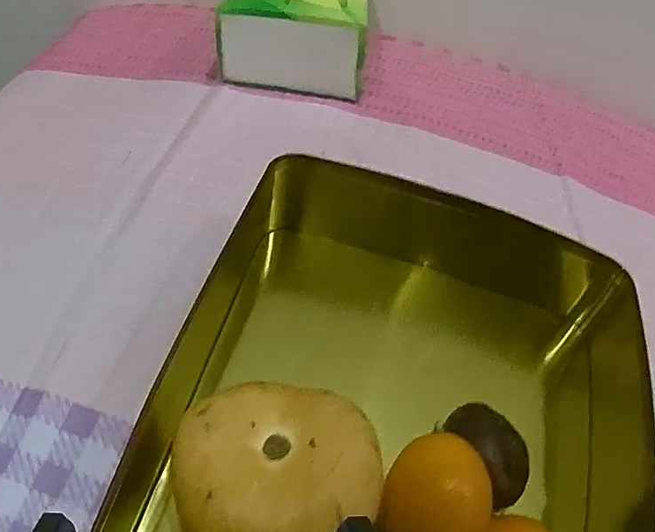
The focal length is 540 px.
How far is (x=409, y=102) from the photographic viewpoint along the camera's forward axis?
37.7 centimetres

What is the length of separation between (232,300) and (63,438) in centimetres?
8.9

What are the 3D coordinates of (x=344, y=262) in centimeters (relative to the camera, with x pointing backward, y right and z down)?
(-26.1, 0.8, -0.2)

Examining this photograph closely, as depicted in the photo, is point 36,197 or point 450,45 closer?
point 36,197

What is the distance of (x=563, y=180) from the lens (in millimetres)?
349

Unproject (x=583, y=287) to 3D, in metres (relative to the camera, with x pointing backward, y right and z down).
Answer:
(-0.244, 0.125, 0.004)

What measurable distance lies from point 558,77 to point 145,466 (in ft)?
1.507

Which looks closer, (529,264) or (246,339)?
(246,339)

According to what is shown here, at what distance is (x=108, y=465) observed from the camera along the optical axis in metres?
0.178

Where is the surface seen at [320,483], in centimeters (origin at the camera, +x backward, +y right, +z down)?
(-13.9, -0.1, 5.8)

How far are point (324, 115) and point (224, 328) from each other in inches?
7.38

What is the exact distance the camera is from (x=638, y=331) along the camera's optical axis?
0.204 metres

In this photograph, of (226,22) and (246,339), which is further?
(226,22)

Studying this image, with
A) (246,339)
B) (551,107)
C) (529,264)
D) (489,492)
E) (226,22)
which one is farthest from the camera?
(551,107)

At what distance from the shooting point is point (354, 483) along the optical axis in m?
0.142

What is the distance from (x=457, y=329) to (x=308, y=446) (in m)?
0.121

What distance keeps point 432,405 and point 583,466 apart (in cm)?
7.8

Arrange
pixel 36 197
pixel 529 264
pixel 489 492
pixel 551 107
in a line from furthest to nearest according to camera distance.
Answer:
pixel 551 107 → pixel 36 197 → pixel 529 264 → pixel 489 492

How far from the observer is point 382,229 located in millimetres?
256

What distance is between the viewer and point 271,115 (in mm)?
341

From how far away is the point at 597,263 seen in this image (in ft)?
0.762

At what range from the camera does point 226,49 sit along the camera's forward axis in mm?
343

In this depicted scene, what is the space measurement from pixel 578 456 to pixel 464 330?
7.9cm
